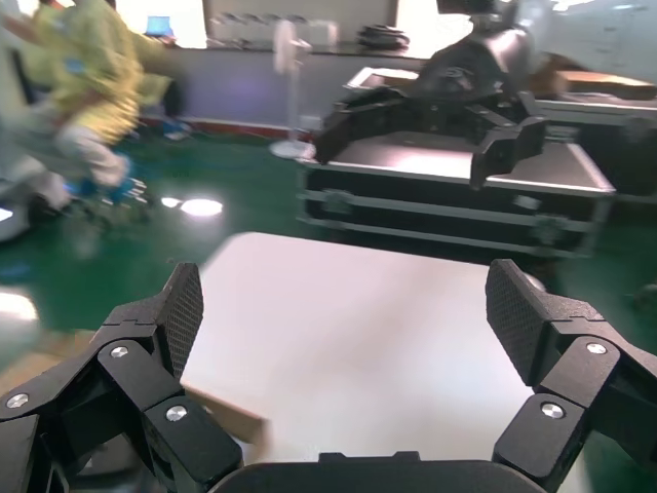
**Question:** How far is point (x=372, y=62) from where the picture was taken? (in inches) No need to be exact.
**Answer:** about 107 in

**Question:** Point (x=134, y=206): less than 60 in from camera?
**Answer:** nope

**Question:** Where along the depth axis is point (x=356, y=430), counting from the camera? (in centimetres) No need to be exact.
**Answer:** about 51 cm

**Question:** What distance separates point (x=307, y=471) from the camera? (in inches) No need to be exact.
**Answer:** about 3 in

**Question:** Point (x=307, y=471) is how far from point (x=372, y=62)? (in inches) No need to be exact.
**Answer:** about 115 in

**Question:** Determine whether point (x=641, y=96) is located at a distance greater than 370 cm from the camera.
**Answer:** nope

